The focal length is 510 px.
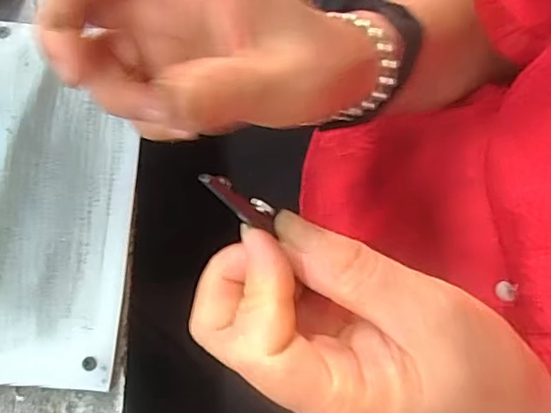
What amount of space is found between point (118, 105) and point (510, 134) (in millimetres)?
206

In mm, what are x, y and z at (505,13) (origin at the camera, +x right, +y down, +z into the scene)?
(122, -107, 312)

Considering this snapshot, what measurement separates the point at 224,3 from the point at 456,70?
201mm

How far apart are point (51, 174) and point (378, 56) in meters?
0.167

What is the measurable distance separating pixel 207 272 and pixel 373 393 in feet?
0.218

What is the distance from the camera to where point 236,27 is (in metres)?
0.174

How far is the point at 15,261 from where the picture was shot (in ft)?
0.748

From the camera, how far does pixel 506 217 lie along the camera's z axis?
292mm

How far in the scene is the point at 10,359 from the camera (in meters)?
0.214

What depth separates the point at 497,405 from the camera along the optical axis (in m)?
0.184

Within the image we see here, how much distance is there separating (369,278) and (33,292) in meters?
0.152

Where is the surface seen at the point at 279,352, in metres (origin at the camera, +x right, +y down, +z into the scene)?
(-0.001, 0.044, 0.159)

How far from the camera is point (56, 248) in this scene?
23.5cm

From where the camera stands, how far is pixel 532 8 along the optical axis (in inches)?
11.83

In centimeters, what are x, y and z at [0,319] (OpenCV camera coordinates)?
(-12.8, 5.3, 21.8)

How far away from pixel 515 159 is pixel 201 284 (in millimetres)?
187

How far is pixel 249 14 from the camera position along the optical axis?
17.4cm

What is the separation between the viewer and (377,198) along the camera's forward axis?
37.8 centimetres
